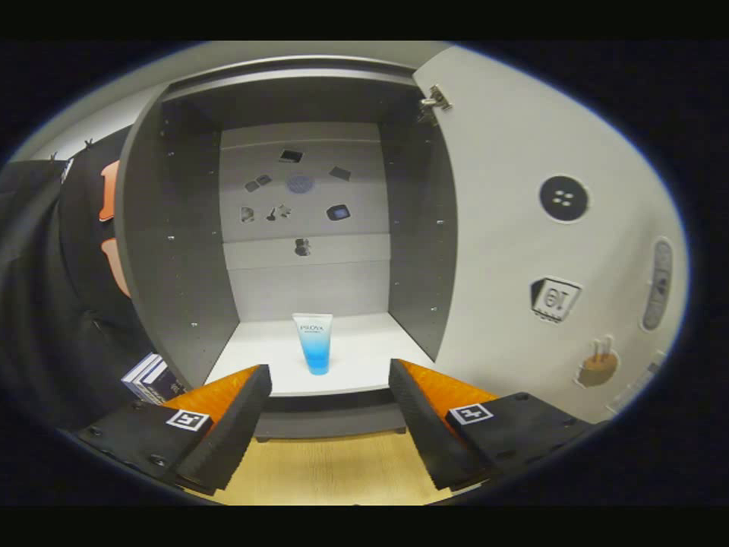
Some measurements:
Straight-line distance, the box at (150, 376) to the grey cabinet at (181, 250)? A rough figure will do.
Approx. 353 millimetres.

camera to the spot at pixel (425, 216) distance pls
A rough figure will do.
Approx. 385 millimetres.

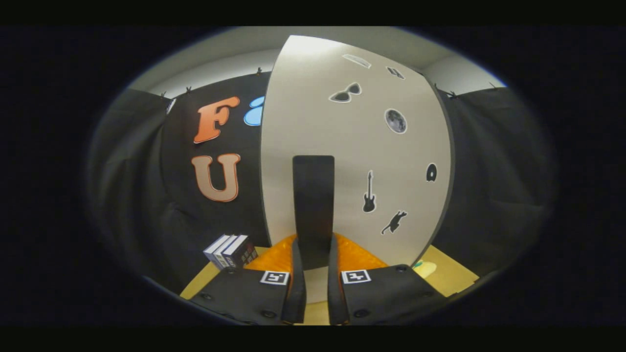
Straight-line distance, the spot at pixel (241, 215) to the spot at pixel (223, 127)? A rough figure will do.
Approx. 558 millimetres.

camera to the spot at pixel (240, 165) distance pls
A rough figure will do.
Approx. 736 millimetres.

